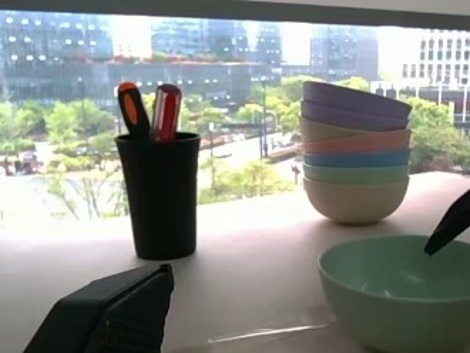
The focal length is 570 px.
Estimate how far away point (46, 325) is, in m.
0.07
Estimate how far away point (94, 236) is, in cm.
61.4
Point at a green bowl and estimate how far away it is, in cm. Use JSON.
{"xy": [408, 303], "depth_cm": 32.3}
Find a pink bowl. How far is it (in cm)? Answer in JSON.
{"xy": [395, 140], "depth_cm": 63.5}
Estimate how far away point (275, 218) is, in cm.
68.2
